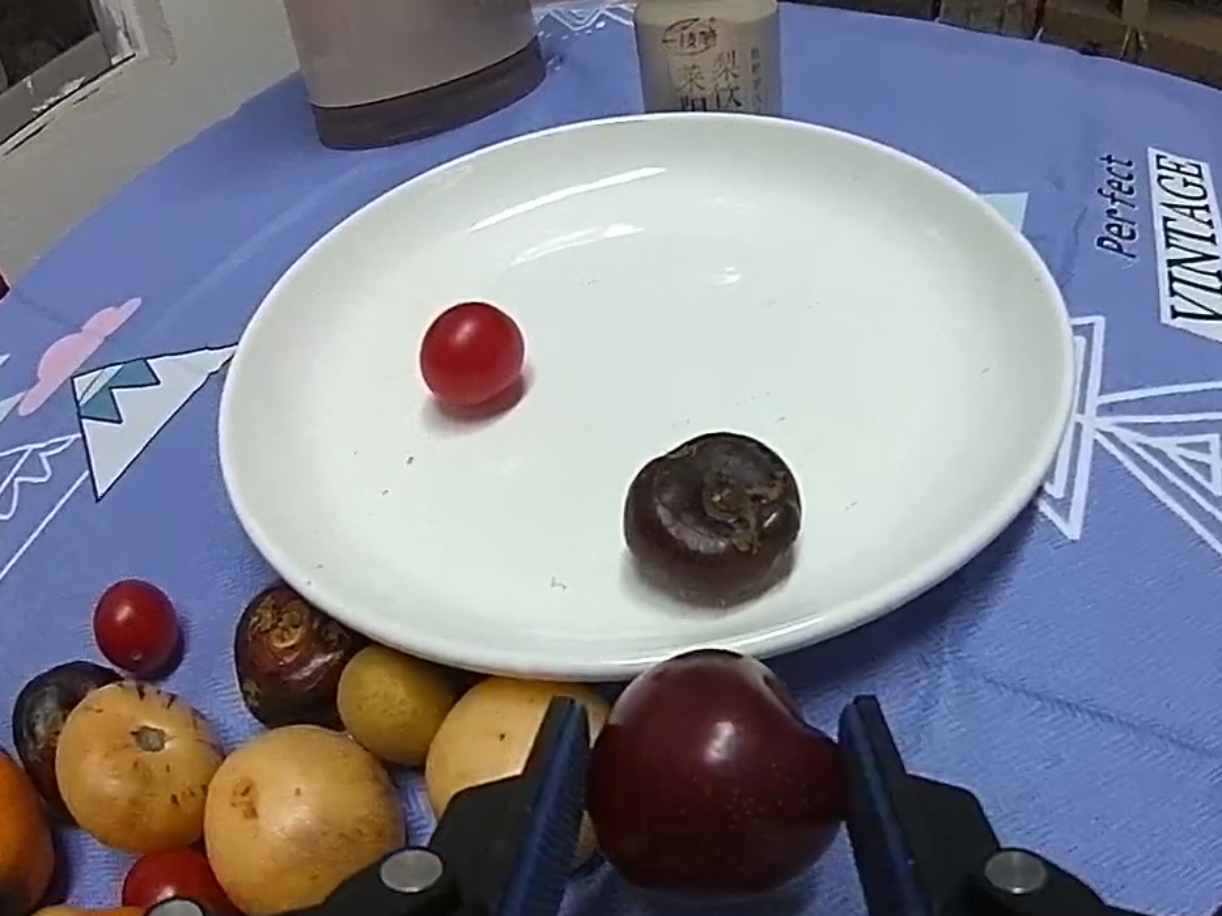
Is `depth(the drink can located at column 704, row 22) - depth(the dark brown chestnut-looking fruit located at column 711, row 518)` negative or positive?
Positive
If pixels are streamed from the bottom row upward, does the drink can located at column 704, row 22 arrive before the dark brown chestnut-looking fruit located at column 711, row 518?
No
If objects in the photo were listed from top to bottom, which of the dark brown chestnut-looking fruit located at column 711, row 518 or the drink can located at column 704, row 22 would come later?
The dark brown chestnut-looking fruit
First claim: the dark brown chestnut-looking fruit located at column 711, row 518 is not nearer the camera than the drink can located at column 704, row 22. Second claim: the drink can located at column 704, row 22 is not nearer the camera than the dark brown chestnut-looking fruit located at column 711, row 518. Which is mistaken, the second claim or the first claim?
The first claim
